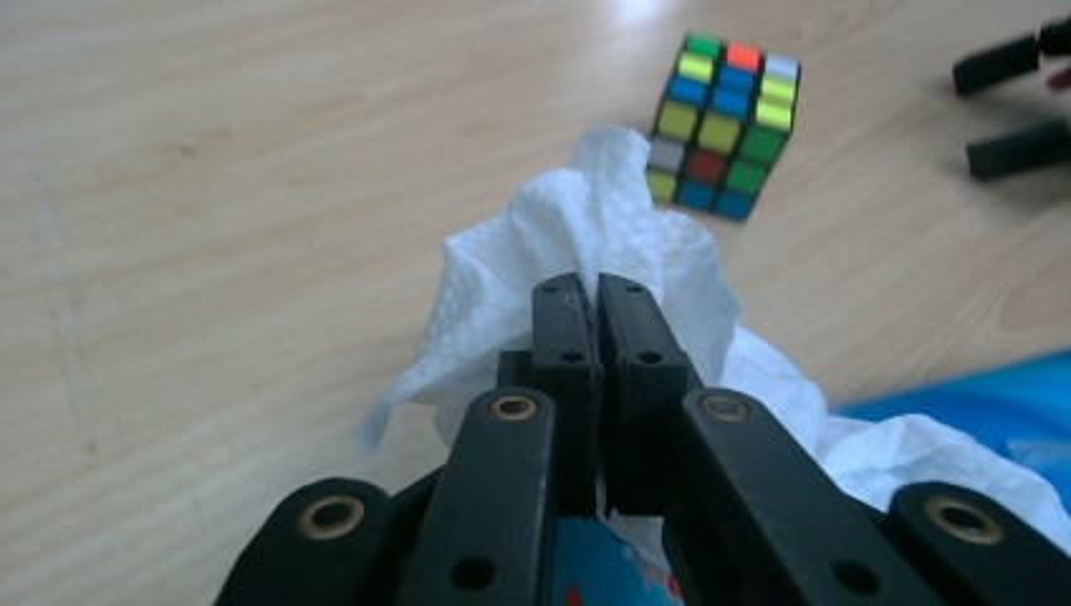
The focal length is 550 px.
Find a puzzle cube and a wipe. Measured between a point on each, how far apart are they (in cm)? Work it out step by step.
Puzzle cube: pixel (726, 107), depth ≈ 22.9 cm
Wipe: pixel (582, 223), depth ≈ 12.4 cm
Offset across the image ≈ 9.4 cm
Depth offset = 22.9 − 12.4 = 10.5 cm
Distance = √(offset across the image² + depth offset²) = √(9.4² + 10.5²) = 14.1 cm
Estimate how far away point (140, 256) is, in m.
0.232
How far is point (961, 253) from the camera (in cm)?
27.3
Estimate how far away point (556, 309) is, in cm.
9.6
